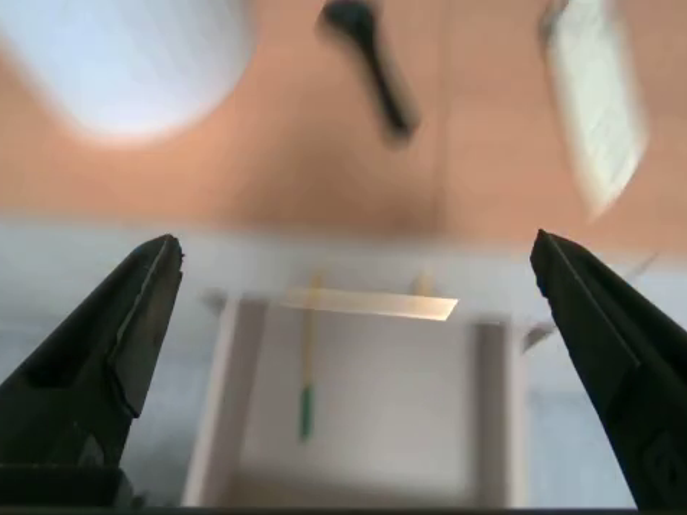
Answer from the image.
### Order the table at (296,157) and the open drawer at (364,390) by distance to the camera: which is closest? Use a full sentence.
Between the table at (296,157) and the open drawer at (364,390), the one more in the foreground is the table.

### Which of these is closer to the viewer: the surface at (299,293) or the surface at (368,475)? Use a full sentence.
Weighing the surface at (299,293) against the surface at (368,475) for camera distance, the nearer is the surface at (299,293).

### At what distance from the camera does the surface at (257,94) appear? Use a full sentence.
The surface at (257,94) appears at a camera distance of 352 millimetres.

### Who is nearer to the camera, the surface at (433,59) or the surface at (178,465)? Use a full sentence.
Between the surface at (178,465) and the surface at (433,59), the nearer to the camera turns out to be the surface at (433,59).

### How far from the camera would you say the surface at (12,152) is? Use a full sentence.
The z-distance from the camera to the surface at (12,152) is 345 millimetres.

### Is the surface at (654,274) less than 200 millimetres from the camera?
no

### dist the surface at (433,59) to the table at (296,157)? Use a full sentence.
The estimated distance from the table at (296,157) to the surface at (433,59) is 133 millimetres.

